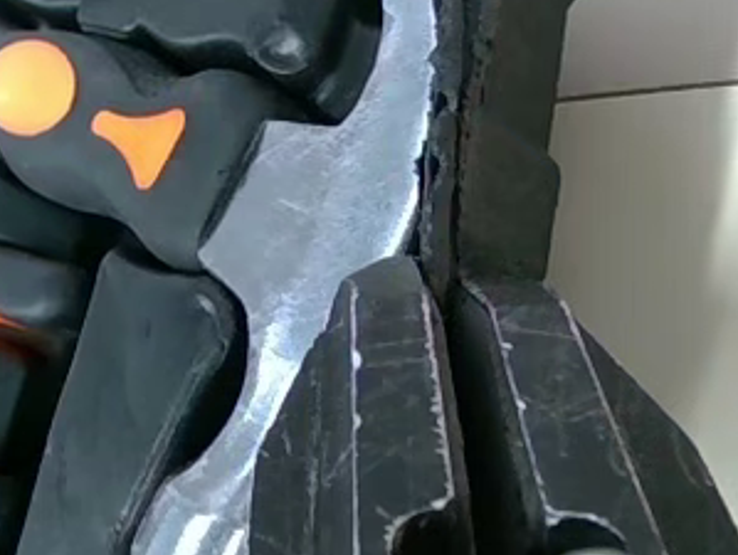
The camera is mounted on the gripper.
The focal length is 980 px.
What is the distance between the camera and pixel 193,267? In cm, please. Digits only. 13.5
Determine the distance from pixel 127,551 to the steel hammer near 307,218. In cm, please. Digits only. 4.7
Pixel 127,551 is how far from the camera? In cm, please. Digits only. 12.1
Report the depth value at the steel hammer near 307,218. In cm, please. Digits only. 12.3
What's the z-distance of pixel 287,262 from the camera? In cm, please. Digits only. 12.2
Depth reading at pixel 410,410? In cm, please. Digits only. 6.9
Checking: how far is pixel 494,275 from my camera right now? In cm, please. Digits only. 10.9
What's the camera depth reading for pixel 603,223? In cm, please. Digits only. 14.1
